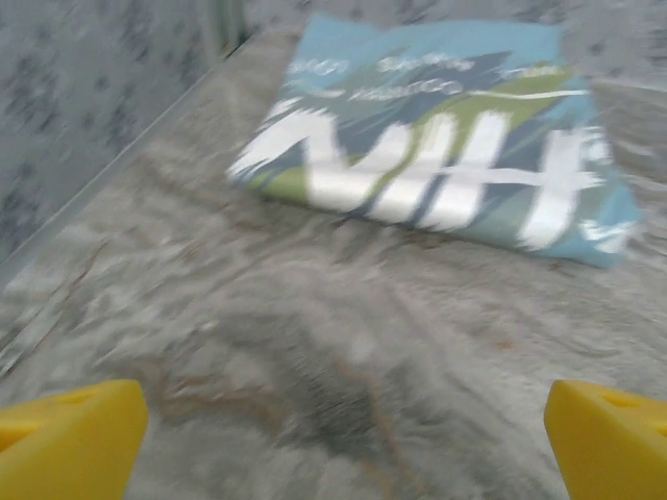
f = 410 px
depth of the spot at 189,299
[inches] 7.9 inches, roughly.
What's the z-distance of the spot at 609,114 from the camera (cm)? Around 33.0 centimetres.
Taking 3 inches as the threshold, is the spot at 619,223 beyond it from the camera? yes
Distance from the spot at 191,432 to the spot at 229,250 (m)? It's about 0.096 metres.
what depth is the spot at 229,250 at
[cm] It's about 22.3 centimetres away.
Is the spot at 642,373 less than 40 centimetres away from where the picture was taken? yes
